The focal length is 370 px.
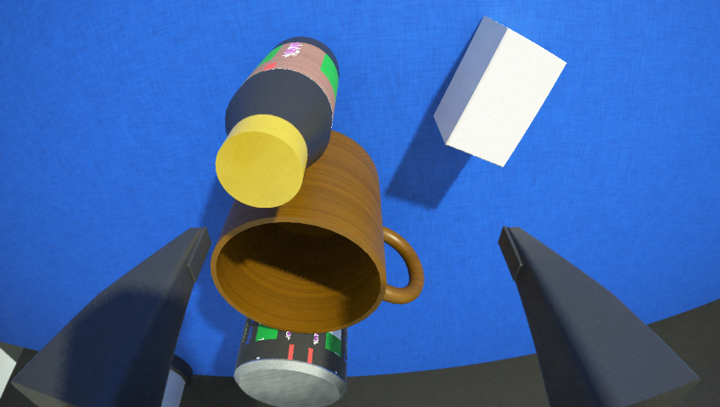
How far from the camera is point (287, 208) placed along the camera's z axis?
0.16 metres

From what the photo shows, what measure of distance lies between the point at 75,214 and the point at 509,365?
2.066 feet

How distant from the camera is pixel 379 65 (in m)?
0.20

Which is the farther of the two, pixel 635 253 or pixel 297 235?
pixel 635 253

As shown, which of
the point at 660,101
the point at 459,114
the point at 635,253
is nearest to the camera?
the point at 459,114

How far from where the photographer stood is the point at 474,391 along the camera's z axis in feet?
1.69

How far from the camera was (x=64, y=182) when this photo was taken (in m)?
0.25

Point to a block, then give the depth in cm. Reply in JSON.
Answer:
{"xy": [496, 92], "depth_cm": 17.0}

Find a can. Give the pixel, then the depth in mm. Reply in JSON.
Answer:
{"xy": [292, 365], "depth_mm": 196}

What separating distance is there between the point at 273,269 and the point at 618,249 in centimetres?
31.2

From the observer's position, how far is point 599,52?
188mm

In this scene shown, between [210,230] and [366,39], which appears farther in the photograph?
[210,230]

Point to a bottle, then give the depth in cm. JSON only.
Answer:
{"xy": [278, 123], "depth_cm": 11.8}

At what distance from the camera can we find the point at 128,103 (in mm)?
209

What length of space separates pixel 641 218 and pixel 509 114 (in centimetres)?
21.4

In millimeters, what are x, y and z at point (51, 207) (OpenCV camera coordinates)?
(-288, 4, 263)

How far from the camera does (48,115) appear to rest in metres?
0.21

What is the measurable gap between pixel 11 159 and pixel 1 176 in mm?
37

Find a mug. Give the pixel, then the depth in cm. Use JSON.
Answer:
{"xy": [312, 259], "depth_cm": 25.6}

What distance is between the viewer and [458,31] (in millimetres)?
187

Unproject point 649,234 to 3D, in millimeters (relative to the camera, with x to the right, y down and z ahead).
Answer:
(284, 30, 285)
